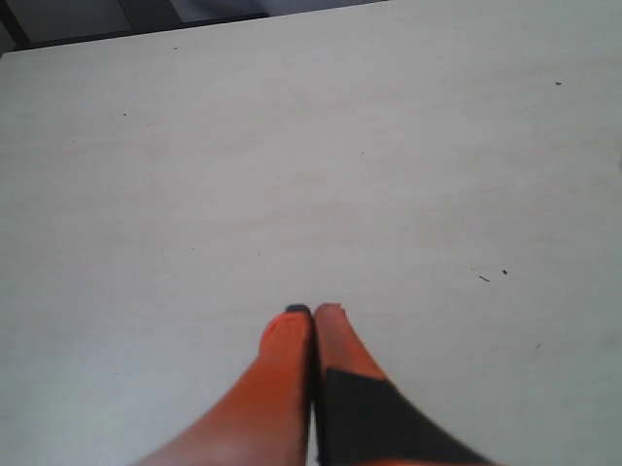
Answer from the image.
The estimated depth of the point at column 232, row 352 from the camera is 15.3 in.
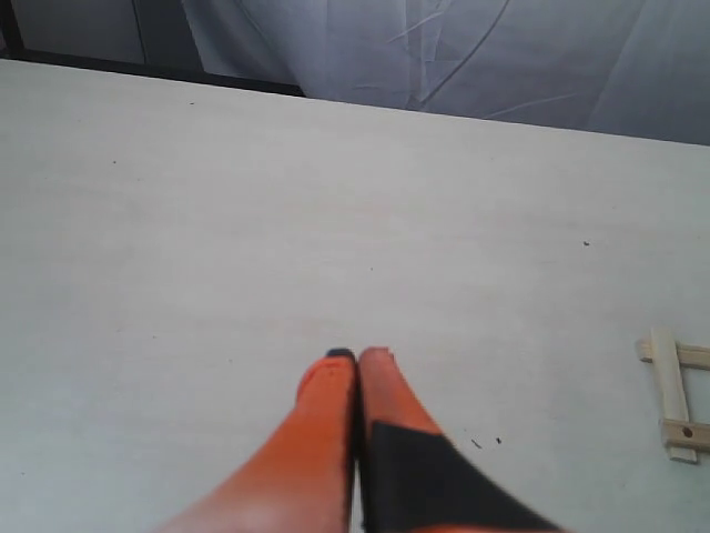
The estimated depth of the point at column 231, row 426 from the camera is 15.6 in.
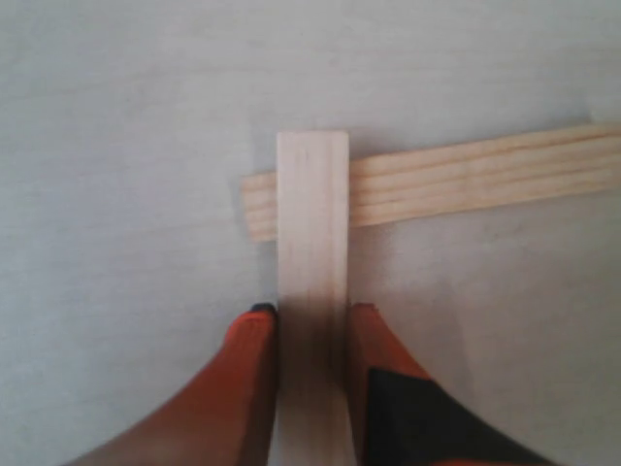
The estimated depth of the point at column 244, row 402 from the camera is 2.9 in.
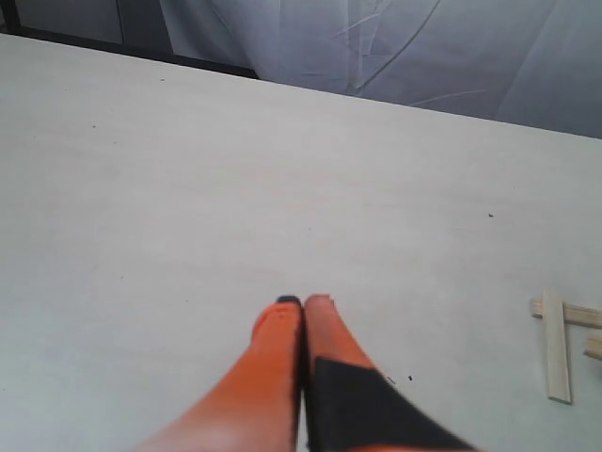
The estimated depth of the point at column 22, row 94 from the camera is 23.1 in.
